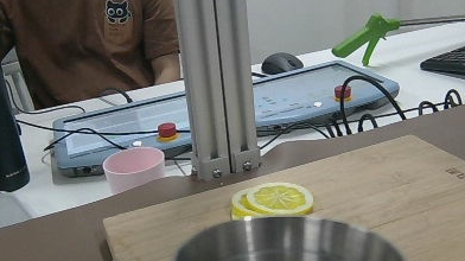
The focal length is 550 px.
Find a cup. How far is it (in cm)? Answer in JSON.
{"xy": [132, 167], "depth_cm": 70.8}
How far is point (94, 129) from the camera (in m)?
0.941
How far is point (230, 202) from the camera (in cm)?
48.8
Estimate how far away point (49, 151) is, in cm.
95.0
